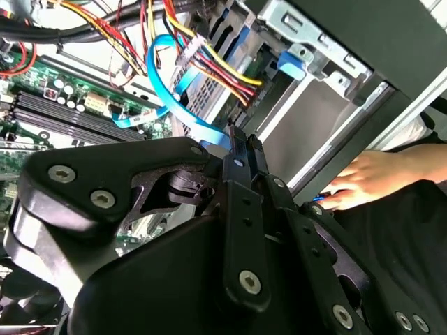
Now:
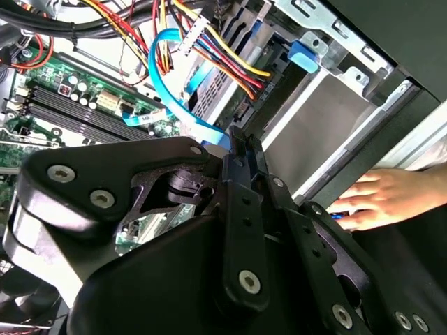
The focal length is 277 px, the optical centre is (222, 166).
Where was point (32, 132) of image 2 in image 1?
[18, 136]
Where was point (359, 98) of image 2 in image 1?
[341, 98]
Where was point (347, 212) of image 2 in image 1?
[329, 192]
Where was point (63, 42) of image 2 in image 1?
[46, 46]
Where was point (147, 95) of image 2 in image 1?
[134, 94]
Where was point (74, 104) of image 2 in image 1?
[61, 107]
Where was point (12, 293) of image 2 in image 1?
[15, 296]
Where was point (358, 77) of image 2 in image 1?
[340, 80]
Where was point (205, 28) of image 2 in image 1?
[202, 45]
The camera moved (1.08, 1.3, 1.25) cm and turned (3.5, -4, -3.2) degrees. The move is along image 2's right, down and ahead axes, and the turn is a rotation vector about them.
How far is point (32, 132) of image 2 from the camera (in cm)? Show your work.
In image 1: (18, 136)
Lens distortion: small
Corrected for the turn = (18, 136) rotated by (-3.5, 4, 3.2) degrees = (49, 144)
Shift in x = 49 - 32 = 17 px
Pixels from centre = 49 - 222 = -173 px
Depth = (focal length * move right - pixels from centre * move ahead) / shift = (277 * 1.08 - (-173) * 1.25) / 17 = (299.16 - (-216.25)) / 17 = 515.41 / 17 = 30.3 cm
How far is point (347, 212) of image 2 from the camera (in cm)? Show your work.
In image 1: (329, 192)
Lens distortion: small
Corrected for the turn = (329, 192) rotated by (-3.5, 4, 3.2) degrees = (351, 217)
Shift in y = 217 - 212 = 5 px, too small to triangulate
Estimated depth ≈ 44.5 cm
